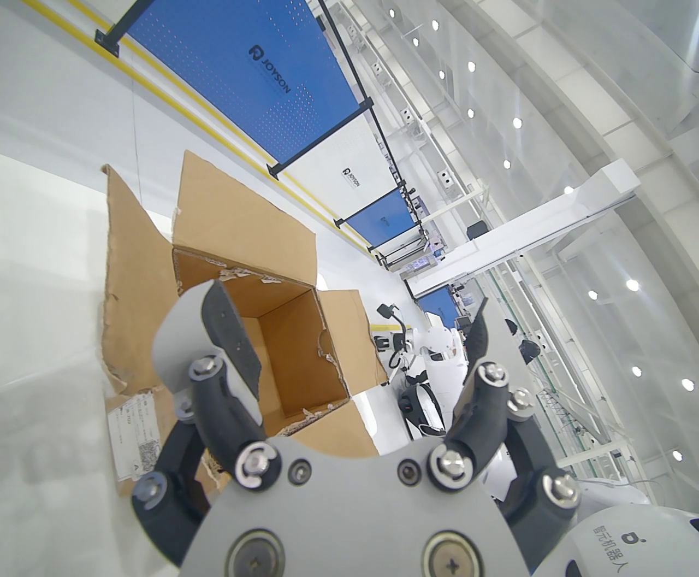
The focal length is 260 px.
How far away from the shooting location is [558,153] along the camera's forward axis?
559.4 cm

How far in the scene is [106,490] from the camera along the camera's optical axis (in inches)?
10.08

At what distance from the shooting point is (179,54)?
1501 mm

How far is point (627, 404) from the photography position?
232.92 inches

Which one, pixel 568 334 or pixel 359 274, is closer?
pixel 359 274

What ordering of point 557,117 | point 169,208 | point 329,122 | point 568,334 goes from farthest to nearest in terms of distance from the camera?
point 568,334 → point 557,117 → point 329,122 → point 169,208

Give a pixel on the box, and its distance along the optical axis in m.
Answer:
(245, 245), 0.380 m

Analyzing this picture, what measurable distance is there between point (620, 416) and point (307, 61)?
937.7 centimetres

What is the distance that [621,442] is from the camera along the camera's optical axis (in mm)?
5738

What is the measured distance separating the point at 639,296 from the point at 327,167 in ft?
23.652

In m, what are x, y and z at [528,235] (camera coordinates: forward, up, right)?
(5.627, 1.156, 3.771)

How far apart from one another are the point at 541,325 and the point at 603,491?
8.063 m

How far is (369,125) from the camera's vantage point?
2420 mm

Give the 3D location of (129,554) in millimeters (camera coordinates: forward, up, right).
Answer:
(243, -281, -240)

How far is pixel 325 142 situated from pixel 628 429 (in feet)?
30.216

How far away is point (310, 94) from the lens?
1988 mm

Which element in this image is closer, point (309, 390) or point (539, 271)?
point (309, 390)

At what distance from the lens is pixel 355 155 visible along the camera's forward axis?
269.2 centimetres
